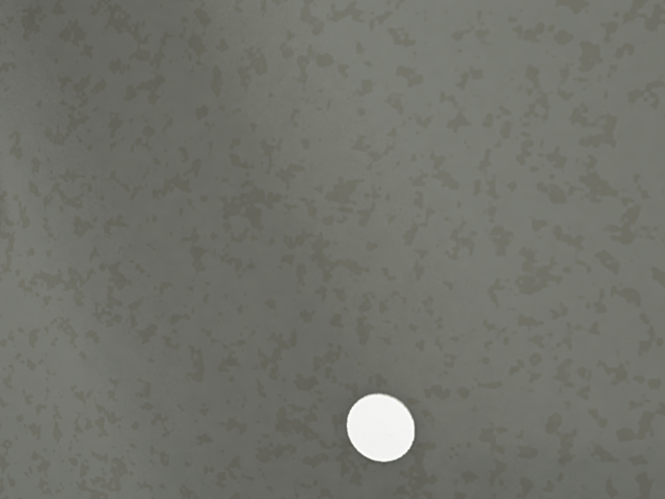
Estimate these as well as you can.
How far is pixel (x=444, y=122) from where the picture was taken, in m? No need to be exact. 0.15 metres
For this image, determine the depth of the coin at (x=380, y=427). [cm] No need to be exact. 16 centimetres
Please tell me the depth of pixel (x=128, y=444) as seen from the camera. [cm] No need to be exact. 18 centimetres
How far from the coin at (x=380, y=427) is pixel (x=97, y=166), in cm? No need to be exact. 13 centimetres
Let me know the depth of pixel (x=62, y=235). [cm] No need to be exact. 18 centimetres
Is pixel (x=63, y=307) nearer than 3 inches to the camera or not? no
